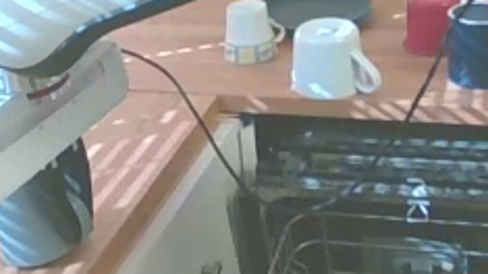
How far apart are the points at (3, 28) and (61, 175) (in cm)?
24.8
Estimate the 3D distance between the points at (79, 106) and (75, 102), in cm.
0.7
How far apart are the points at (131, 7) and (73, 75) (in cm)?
24.3
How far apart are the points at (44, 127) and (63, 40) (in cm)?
19.9
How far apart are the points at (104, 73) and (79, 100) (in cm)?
4.0
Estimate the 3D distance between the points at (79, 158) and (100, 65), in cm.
9.0
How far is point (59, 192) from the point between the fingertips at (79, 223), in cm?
5.5
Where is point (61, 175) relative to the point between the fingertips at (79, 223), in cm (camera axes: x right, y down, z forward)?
-0.7, -5.2, -4.5
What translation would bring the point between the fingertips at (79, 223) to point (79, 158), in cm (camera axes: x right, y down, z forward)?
0.6, -6.5, -2.6
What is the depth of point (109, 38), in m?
0.763
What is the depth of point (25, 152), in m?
0.698
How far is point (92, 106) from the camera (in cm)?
76.5
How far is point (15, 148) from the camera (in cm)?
68.8
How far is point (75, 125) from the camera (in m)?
0.748
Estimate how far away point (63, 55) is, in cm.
54.7
